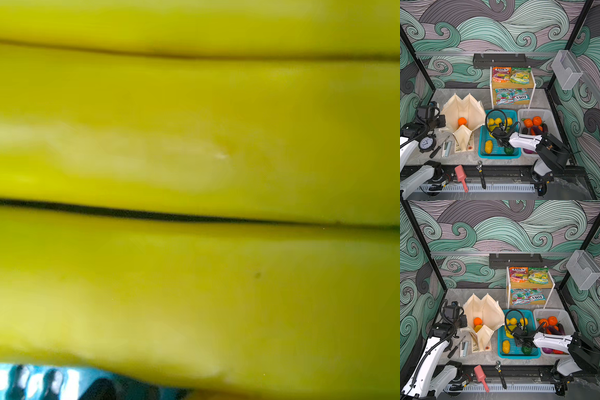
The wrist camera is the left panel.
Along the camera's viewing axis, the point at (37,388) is 10cm out.
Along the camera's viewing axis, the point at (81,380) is 10cm out.
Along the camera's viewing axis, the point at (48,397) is 10cm out.
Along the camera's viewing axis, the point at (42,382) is 10cm out.
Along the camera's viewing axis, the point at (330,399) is 6cm out.
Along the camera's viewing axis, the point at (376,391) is 6cm out.
